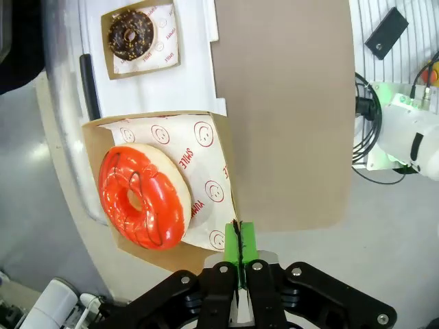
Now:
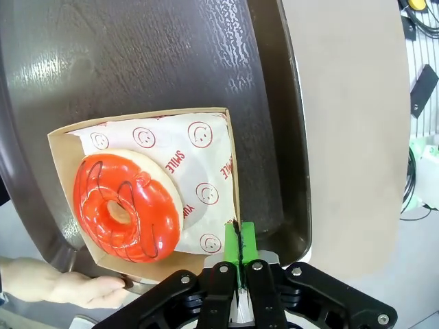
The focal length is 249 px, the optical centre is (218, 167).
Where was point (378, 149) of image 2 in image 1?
[312, 59]
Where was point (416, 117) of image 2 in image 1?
[382, 59]
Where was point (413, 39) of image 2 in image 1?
out of view
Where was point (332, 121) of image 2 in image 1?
[251, 22]
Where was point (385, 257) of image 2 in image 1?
[338, 209]
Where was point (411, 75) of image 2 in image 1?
[375, 15]
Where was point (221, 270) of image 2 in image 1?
on the gripper
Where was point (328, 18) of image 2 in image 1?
out of view
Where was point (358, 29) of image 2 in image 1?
out of view
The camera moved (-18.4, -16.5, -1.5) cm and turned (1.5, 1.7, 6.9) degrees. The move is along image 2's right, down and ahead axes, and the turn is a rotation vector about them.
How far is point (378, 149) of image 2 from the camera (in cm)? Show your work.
Same point in image 1: (312, 59)
Lens distortion: too large to triangulate
Depth by eye: about 41.7 cm
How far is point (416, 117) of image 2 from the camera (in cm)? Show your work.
Same point in image 1: (382, 59)
Lens distortion: too large to triangulate
Depth by eye: about 50.9 cm
